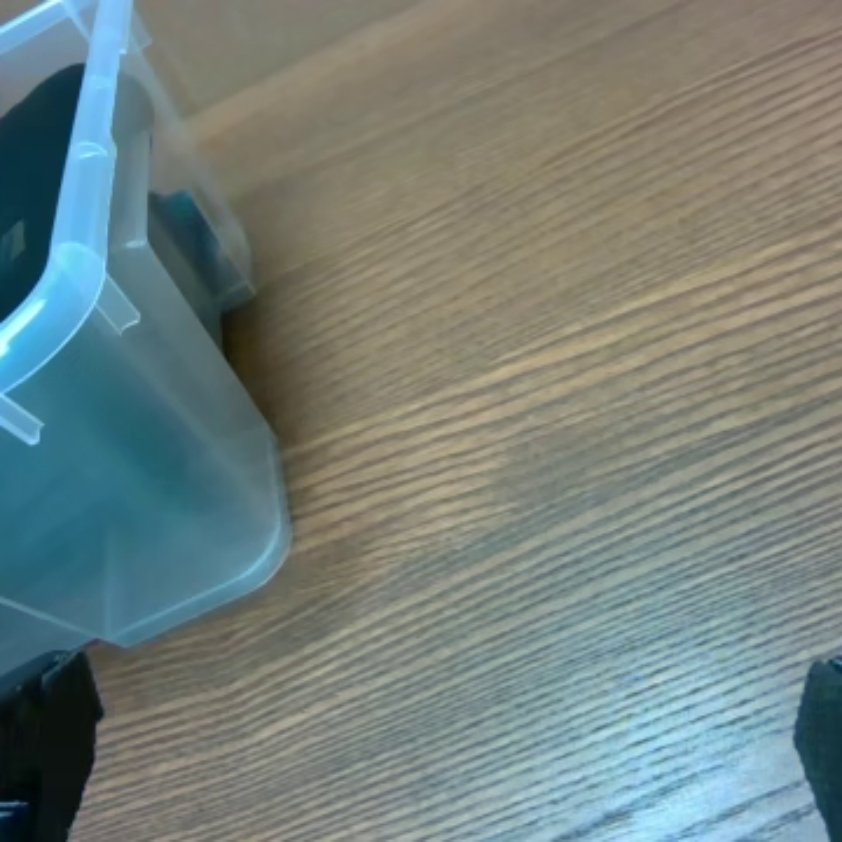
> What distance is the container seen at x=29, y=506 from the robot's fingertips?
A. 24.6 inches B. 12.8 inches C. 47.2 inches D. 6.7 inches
D
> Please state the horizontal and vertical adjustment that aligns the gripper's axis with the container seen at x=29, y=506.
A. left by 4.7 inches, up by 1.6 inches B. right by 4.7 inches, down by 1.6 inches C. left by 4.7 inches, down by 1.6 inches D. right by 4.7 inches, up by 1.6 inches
C
